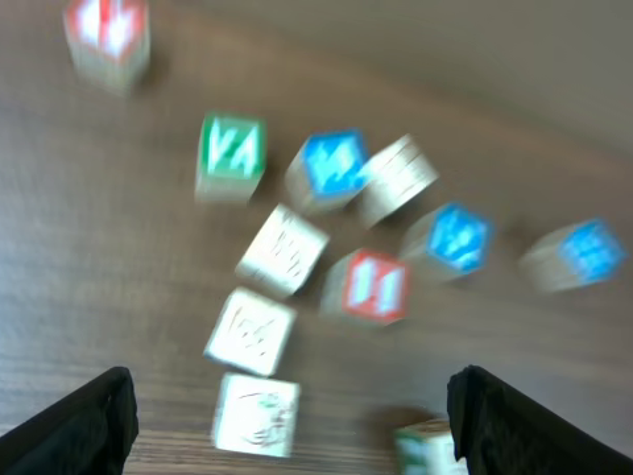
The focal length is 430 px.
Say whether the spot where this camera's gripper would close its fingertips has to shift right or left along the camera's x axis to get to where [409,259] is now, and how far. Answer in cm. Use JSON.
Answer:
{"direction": "right", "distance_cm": 5.8}

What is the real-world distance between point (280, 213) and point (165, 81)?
0.109 m

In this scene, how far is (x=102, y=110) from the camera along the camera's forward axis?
22.6 centimetres

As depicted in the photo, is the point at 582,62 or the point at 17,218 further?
the point at 582,62

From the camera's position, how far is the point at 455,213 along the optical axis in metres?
0.241

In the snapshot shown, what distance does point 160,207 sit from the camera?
0.726 feet

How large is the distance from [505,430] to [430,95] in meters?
0.266

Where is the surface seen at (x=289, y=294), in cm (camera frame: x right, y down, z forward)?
(-1.5, 3.1, 23.1)

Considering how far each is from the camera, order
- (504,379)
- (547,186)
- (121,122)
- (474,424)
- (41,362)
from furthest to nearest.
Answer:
(547,186)
(504,379)
(121,122)
(41,362)
(474,424)

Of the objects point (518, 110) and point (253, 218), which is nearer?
point (253, 218)

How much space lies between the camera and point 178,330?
207mm

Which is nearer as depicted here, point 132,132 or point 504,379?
point 132,132

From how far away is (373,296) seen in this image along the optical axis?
8.40 inches

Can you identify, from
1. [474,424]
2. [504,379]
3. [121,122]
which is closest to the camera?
[474,424]

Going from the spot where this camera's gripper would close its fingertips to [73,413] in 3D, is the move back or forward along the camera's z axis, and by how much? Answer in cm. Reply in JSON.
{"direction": "back", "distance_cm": 2.6}

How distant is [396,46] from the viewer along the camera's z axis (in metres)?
0.272

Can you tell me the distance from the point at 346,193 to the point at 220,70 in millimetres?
110

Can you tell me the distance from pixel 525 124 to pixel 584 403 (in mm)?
195

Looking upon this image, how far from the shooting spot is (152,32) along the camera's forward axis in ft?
0.814

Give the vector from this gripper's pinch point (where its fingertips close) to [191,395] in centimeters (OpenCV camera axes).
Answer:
(-5.5, 4.1, 10.6)

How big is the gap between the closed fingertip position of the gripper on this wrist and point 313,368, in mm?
133

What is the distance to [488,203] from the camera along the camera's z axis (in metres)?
0.291

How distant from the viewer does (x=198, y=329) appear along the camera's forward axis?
211mm

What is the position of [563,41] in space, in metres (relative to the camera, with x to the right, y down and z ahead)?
(0.145, -0.115, 0.254)

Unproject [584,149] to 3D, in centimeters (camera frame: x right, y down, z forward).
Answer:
(20.7, -6.8, 33.6)

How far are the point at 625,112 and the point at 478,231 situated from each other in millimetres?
163

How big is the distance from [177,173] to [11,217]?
0.081 metres
